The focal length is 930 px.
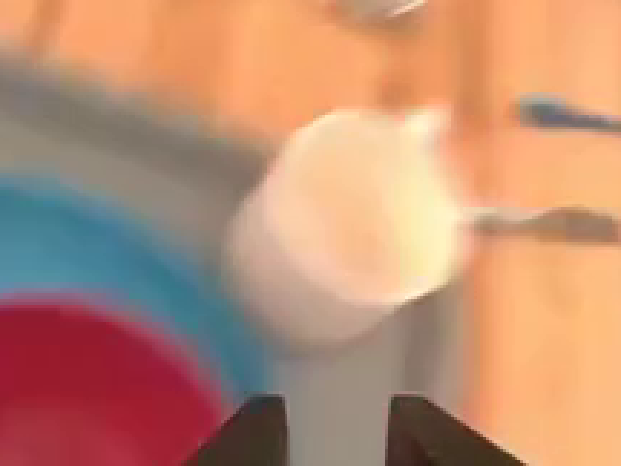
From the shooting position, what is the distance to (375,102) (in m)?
0.535

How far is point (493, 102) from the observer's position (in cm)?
57.0

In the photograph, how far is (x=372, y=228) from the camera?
1.456 feet

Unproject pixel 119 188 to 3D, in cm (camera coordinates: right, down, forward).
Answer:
(-9.3, -2.1, 45.1)

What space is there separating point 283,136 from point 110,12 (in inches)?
4.37

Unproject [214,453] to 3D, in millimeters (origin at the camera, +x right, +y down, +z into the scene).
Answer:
(-9, 21, 87)

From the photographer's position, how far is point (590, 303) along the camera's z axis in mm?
539

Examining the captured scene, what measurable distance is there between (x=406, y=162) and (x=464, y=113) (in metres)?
0.151

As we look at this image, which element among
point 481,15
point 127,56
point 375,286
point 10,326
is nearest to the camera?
point 10,326

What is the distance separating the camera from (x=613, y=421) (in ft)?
1.685

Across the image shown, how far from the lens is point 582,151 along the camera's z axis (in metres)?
0.583

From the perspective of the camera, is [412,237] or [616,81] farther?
[616,81]

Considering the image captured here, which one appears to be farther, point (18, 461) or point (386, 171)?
point (386, 171)

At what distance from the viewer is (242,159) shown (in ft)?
1.530

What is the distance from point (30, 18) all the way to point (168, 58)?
7.3 centimetres

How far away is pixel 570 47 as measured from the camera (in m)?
0.614

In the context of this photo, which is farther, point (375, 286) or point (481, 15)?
point (481, 15)

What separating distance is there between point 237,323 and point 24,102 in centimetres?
14.6

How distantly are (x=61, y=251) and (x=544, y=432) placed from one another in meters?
0.265

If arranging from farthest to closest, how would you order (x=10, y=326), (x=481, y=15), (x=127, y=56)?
(x=481, y=15)
(x=127, y=56)
(x=10, y=326)

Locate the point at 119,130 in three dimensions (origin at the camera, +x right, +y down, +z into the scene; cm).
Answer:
(-9.3, -4.9, 45.2)

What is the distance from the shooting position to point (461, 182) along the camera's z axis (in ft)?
1.760

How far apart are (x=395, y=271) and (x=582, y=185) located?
0.203 m
